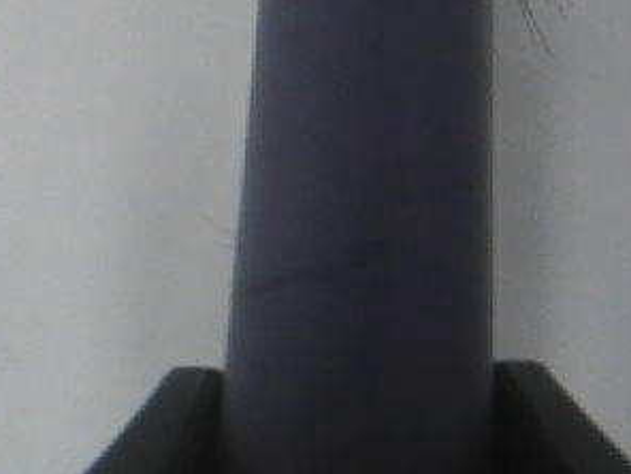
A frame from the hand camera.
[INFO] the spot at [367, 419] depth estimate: 98mm
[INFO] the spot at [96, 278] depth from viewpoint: 246mm
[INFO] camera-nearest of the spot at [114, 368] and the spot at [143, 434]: the spot at [143, 434]
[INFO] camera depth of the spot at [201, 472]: 105mm
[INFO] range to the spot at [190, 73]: 244mm
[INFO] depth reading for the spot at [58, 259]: 244mm
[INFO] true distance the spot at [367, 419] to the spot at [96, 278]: 158mm
